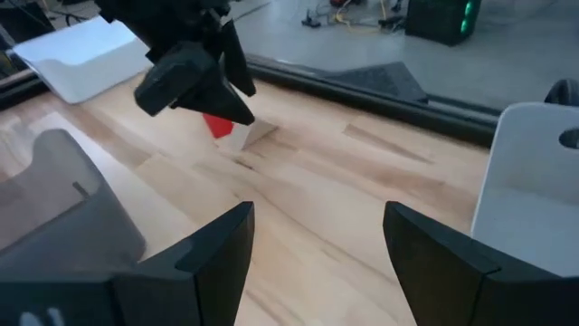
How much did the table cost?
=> The photo can't show what the table cost.
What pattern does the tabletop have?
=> It has a wood grain pattern with lighter and darker planks.
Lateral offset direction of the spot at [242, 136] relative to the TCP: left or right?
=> That's left.
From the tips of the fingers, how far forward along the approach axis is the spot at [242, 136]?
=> 10.1 inches or so.
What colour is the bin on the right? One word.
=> White
